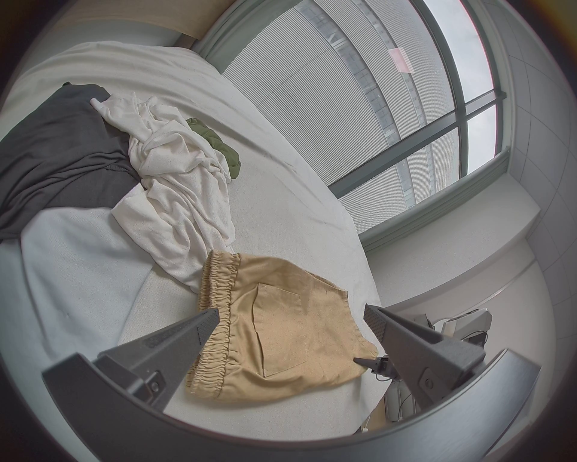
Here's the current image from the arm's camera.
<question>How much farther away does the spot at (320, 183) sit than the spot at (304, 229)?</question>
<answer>630 millimetres</answer>
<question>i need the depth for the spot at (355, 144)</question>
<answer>1181 millimetres</answer>
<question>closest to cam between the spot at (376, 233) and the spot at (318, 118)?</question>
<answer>The spot at (318, 118)</answer>
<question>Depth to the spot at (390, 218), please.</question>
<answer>1670 millimetres</answer>
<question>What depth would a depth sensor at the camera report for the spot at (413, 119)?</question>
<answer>955 millimetres</answer>
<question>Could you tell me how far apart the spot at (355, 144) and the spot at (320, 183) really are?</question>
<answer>528 millimetres</answer>
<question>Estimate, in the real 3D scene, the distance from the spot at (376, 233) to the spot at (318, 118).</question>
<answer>1369 millimetres</answer>
